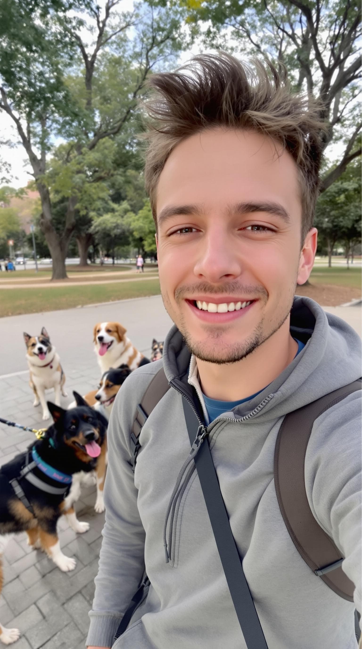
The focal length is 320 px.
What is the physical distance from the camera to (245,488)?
99 cm

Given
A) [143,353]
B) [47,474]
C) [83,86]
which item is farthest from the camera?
[83,86]

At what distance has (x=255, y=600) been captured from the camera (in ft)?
3.08

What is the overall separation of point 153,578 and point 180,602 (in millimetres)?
154

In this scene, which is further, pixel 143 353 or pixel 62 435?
pixel 143 353

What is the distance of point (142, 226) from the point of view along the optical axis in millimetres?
31859

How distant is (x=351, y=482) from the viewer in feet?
2.79

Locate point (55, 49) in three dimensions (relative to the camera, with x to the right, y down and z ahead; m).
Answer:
(-3.27, -7.16, 8.41)

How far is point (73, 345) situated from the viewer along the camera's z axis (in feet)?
27.2

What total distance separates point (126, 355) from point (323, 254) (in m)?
49.6

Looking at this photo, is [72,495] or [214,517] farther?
[72,495]

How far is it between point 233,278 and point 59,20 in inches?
439

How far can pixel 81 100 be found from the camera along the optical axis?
1274 centimetres

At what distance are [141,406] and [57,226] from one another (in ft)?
121

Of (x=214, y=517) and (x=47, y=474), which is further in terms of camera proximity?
(x=47, y=474)

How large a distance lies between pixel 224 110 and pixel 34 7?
9291 mm

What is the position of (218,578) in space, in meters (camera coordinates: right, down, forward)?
(0.12, 0.79, 1.00)

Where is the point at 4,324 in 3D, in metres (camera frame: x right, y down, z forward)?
(-5.62, 0.00, 10.30)

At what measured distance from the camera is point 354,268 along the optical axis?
1361 inches

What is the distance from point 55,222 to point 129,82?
69.3ft

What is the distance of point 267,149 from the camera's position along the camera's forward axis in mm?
1044

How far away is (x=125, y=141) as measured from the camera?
17703mm

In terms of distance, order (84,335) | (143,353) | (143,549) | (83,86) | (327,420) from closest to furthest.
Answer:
1. (327,420)
2. (143,549)
3. (143,353)
4. (84,335)
5. (83,86)
